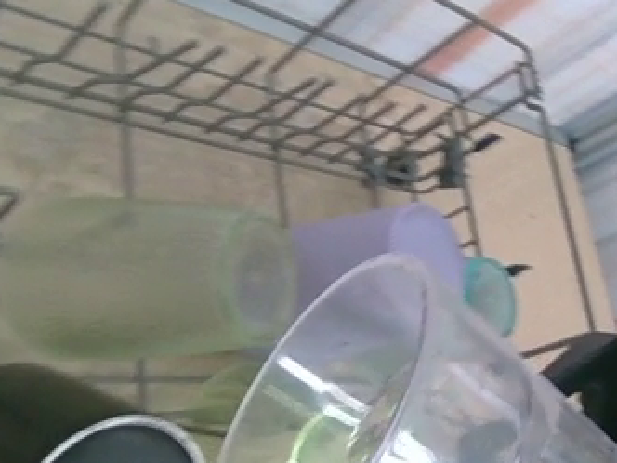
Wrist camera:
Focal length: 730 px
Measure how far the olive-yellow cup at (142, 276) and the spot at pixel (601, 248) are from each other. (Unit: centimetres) 72
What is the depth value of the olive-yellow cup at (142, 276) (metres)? 0.36
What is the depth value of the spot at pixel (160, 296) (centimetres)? 35
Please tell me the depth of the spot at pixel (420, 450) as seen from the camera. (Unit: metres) 0.13
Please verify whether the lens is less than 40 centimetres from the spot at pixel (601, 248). No.
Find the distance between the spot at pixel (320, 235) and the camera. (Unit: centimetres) 36
